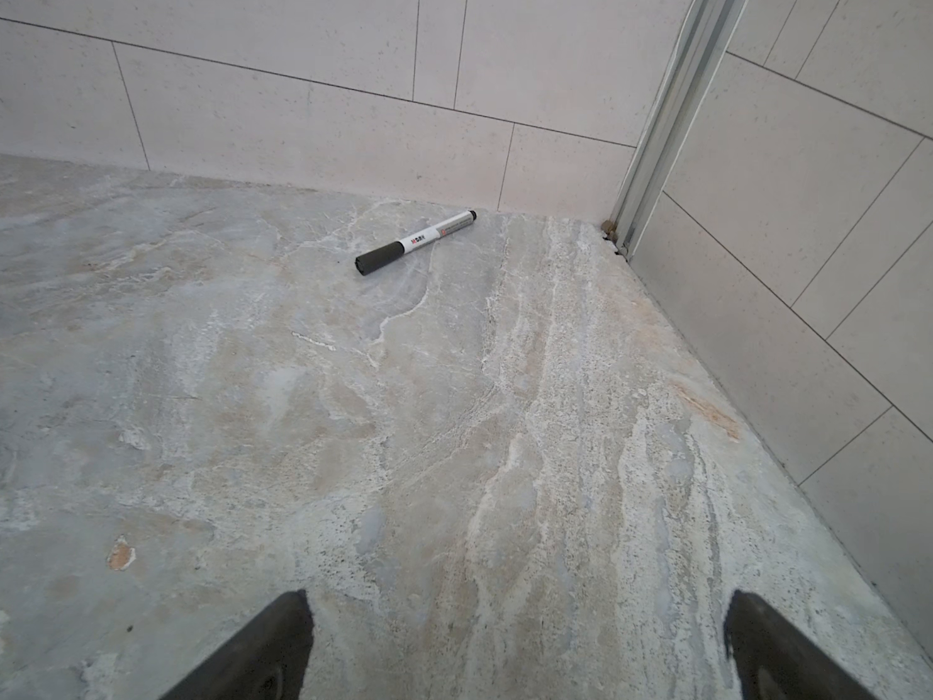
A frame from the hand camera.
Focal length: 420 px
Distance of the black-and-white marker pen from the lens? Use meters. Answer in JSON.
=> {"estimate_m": 0.345}
